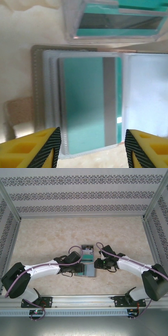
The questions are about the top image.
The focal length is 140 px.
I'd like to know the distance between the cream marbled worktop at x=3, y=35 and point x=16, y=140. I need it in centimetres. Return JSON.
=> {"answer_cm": 8.0}
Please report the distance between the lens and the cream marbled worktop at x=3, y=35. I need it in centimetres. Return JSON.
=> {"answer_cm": 10.8}
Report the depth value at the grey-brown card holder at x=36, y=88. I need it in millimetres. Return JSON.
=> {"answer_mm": 120}
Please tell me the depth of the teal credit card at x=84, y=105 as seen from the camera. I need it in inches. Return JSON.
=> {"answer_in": 4.9}
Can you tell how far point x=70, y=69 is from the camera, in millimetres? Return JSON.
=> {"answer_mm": 118}
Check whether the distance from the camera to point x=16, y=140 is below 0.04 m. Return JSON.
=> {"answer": false}
